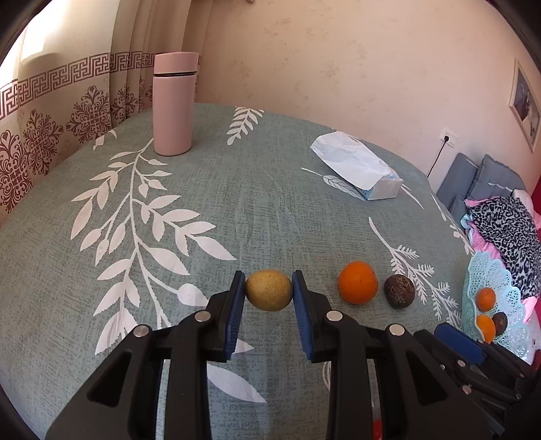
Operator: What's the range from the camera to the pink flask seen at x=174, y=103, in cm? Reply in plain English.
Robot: From where the picture was taken, the pink flask seen at x=174, y=103 is about 23.2 cm away.
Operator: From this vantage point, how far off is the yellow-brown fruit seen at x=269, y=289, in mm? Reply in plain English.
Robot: Seen from the camera, the yellow-brown fruit seen at x=269, y=289 lies at a depth of 108 mm.
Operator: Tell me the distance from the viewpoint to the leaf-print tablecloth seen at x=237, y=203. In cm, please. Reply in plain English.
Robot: In camera coordinates, the leaf-print tablecloth seen at x=237, y=203 has a depth of 23.1 cm.
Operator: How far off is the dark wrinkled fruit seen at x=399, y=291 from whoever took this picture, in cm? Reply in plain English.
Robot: The depth of the dark wrinkled fruit seen at x=399, y=291 is 16.7 cm.
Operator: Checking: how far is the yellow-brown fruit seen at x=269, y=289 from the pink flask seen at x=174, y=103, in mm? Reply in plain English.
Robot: Measured point to point, the yellow-brown fruit seen at x=269, y=289 and the pink flask seen at x=174, y=103 are 270 mm apart.
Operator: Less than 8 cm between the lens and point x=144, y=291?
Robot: no
